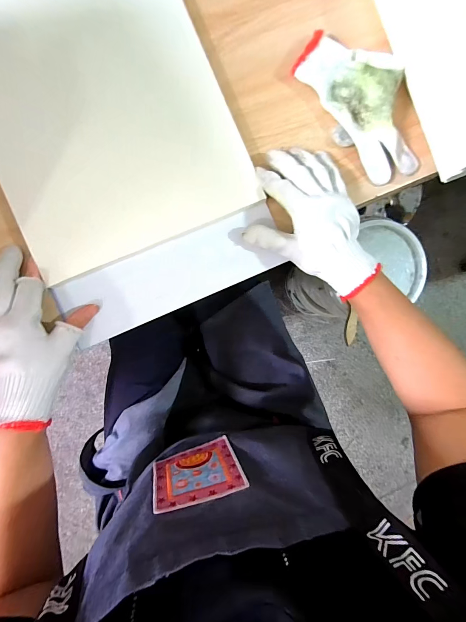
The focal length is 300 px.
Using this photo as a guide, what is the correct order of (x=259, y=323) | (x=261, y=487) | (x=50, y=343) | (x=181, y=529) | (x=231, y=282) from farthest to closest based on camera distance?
(x=259, y=323), (x=231, y=282), (x=50, y=343), (x=261, y=487), (x=181, y=529)

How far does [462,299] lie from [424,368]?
1.20 meters

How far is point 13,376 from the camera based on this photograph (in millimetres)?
278

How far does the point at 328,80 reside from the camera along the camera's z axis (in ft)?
1.13

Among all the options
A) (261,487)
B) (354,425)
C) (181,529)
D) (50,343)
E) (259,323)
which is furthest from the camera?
(354,425)

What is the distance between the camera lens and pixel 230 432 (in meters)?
0.34

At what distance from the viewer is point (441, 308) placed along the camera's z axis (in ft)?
4.12

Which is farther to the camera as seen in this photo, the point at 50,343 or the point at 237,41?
the point at 237,41

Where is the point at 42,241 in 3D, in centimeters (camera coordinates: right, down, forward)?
(-20.4, -7.5, 31.9)

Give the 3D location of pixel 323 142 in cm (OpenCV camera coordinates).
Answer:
(10.9, -20.3, 35.8)

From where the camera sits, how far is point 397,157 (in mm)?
359

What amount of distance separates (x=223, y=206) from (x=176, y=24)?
0.20 meters

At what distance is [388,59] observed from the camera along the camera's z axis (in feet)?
1.17

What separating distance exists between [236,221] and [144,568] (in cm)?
32.1

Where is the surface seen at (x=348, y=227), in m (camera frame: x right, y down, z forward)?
(0.122, -0.088, 0.315)

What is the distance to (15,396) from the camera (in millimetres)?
276

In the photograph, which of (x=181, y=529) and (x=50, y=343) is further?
(x=50, y=343)

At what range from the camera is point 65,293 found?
13.03 inches

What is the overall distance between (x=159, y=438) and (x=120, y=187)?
32.9 cm

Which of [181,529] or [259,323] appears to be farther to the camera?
[259,323]

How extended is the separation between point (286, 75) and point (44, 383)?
1.430ft

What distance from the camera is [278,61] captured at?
0.36 m

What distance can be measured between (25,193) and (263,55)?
315 millimetres
